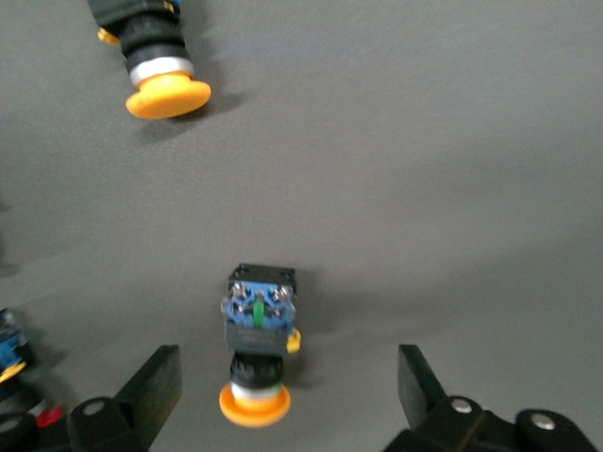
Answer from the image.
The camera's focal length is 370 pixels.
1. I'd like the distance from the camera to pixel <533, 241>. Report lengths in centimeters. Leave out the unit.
20.2
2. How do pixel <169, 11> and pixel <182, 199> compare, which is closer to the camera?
pixel <169, 11>
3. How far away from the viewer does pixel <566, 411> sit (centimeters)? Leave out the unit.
22.2
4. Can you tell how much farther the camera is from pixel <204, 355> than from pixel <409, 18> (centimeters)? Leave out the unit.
4.2
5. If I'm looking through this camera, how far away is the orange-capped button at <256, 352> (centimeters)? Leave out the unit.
19.0
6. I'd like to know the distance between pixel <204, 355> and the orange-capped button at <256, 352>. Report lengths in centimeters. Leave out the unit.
5.2
